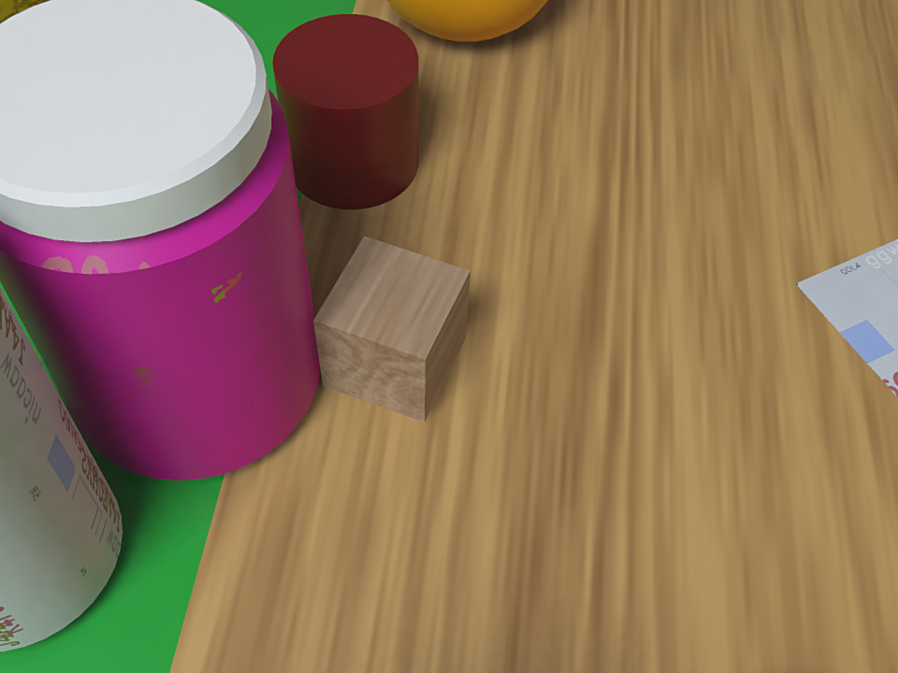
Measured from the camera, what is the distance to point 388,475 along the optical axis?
309 millimetres

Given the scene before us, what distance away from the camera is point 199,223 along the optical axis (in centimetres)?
22.5

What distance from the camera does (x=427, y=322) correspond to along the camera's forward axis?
0.299 meters

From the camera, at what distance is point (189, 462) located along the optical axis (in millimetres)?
292

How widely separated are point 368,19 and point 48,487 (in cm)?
20.4

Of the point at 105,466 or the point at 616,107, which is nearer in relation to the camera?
the point at 105,466

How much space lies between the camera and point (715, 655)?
28.0 centimetres

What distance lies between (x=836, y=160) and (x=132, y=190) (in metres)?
0.287

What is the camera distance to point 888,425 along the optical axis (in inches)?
12.75

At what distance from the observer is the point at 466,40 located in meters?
0.415

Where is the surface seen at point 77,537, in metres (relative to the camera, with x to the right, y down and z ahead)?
(-0.095, 0.051, 0.257)

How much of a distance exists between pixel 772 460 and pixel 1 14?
71.32 inches

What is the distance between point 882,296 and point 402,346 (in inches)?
6.98

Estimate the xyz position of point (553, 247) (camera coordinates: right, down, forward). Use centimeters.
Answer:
(3.8, -3.2, 36.4)

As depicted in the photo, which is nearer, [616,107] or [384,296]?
[384,296]

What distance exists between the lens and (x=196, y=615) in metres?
0.283
